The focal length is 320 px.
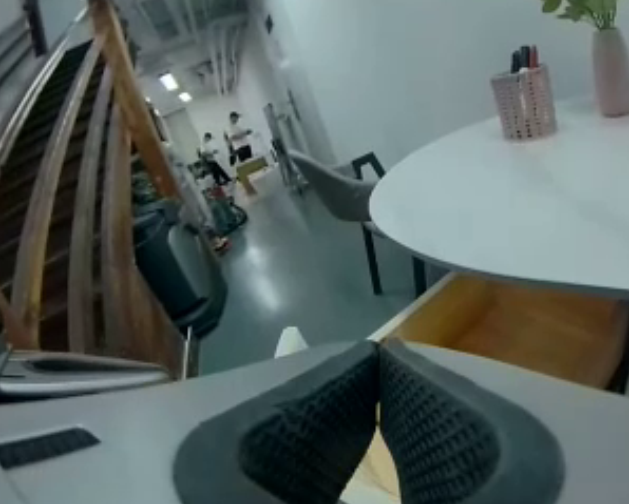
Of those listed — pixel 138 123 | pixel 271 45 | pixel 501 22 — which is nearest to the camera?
pixel 501 22

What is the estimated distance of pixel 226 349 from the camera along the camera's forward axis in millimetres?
1733

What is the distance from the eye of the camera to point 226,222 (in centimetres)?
353.2

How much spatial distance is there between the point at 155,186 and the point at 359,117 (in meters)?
1.562

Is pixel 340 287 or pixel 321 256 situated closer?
pixel 340 287

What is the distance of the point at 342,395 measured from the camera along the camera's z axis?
98mm

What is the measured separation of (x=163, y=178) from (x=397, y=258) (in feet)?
5.725

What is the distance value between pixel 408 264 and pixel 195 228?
134.8 cm

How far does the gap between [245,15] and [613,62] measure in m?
4.037

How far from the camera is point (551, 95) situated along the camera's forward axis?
13.23 inches

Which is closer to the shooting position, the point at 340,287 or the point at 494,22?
the point at 494,22

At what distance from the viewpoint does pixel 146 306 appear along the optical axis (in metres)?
1.450

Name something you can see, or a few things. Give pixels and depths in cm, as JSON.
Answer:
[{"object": "drawer", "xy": [532, 325], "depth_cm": 39.1}]

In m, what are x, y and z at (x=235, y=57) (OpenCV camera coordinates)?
(-1.160, -2.528, 3.795)

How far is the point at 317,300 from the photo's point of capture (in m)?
1.773

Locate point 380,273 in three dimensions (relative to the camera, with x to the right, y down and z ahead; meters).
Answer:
(0.357, 0.121, 1.734)

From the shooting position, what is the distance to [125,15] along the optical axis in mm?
2394

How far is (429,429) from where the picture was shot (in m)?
0.087
